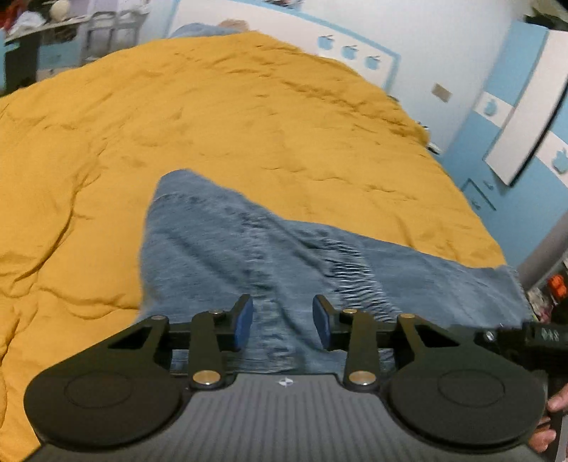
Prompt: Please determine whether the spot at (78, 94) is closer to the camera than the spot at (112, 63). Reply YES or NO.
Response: YES

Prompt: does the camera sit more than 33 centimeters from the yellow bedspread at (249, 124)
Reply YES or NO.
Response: YES

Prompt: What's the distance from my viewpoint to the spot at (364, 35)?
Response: approximately 131.8 centimeters

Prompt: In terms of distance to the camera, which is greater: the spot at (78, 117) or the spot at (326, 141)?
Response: the spot at (326, 141)

